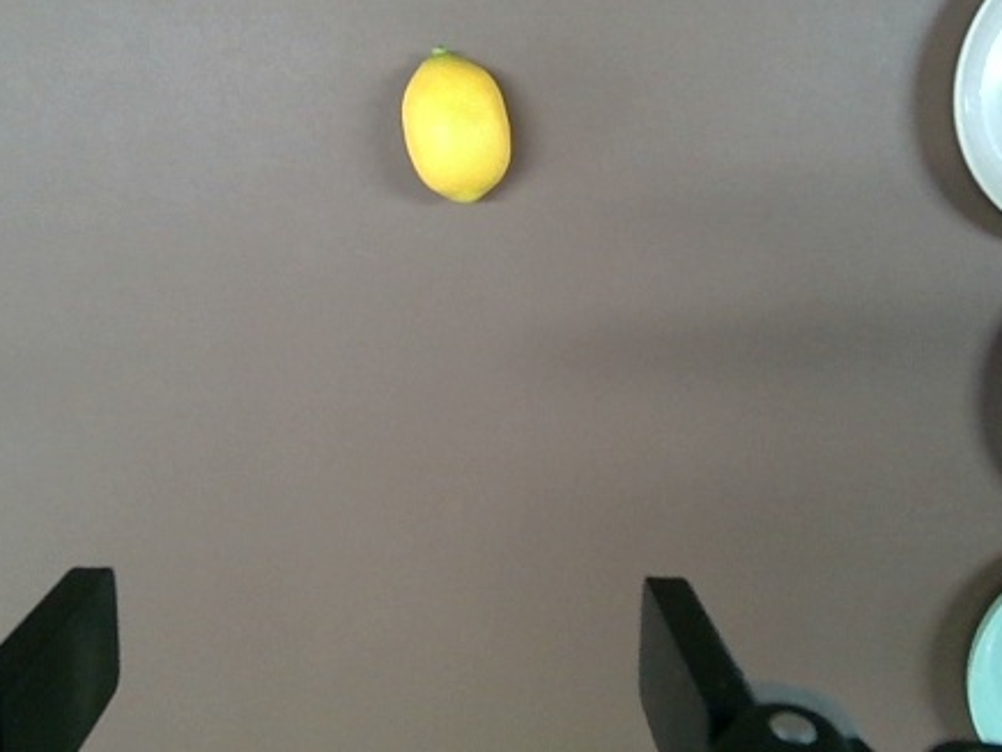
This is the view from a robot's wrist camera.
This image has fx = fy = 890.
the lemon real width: 2.4 inches
